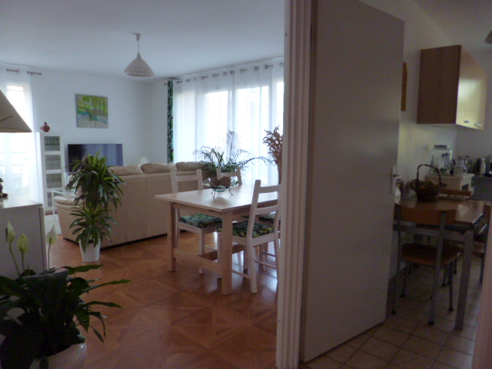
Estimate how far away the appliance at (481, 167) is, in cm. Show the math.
Opposite edges: (482, 157), (481, 175)
Physical size ~ 21.7 cm
Size in pixels = sqrt((482 - 481)**2 + (175 - 157)**2) = 18 px
Focal length ~ 340 px
Depth = focal length * physical size / size in pixels = 340 * 21.7 / 18 = 409.9 cm
